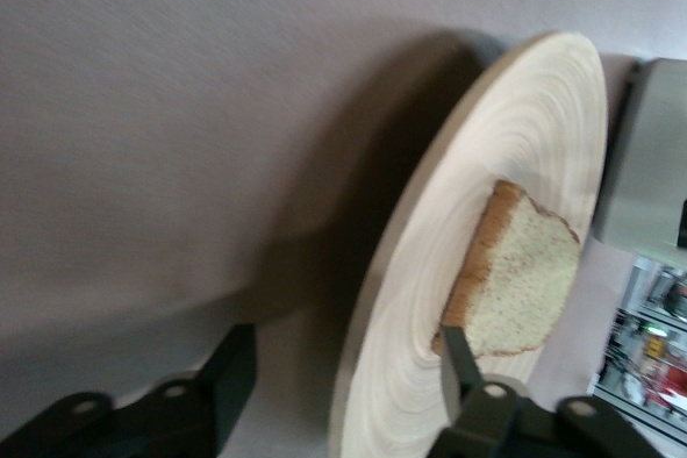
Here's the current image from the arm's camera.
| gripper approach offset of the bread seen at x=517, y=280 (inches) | 5.0 |
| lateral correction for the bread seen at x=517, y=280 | right |
